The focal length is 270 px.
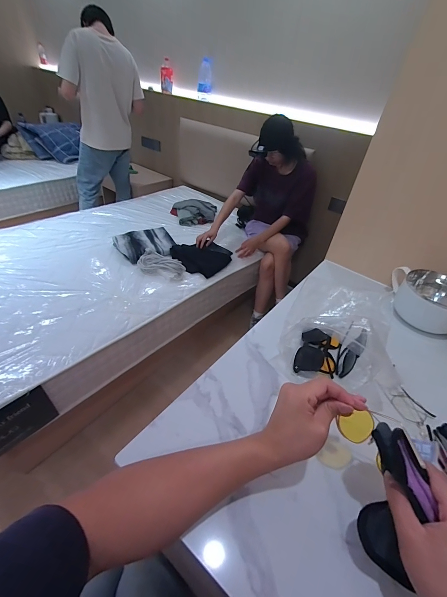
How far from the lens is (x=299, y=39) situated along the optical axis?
1750mm

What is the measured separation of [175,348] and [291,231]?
107.6 cm

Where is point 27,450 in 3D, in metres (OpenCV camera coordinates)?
(-0.782, 0.605, 1.092)

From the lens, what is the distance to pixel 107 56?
5.580 feet

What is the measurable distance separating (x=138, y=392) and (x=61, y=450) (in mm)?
416

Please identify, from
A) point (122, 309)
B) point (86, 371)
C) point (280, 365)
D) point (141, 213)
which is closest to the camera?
point (280, 365)

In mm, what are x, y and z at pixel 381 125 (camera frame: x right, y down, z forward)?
(385, -419, 665)

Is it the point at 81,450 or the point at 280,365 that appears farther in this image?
the point at 81,450

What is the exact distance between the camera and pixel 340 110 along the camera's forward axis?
2.025 metres

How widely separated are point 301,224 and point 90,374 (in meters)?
1.491

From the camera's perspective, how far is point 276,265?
168.4 cm

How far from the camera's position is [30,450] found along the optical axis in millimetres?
1105

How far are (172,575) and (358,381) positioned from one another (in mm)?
560

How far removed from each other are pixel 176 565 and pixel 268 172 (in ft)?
5.665

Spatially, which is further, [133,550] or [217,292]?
[217,292]

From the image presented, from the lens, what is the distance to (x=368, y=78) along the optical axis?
183.5cm

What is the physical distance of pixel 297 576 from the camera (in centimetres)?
31.6

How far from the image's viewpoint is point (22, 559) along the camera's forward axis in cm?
24.9

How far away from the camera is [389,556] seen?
297mm

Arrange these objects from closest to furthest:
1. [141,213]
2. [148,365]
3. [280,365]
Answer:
[280,365]
[148,365]
[141,213]

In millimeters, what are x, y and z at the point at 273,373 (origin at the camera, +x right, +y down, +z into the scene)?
(97, 145, 531)

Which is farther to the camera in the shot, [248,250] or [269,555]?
[248,250]

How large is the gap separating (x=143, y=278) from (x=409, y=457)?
4.195 feet
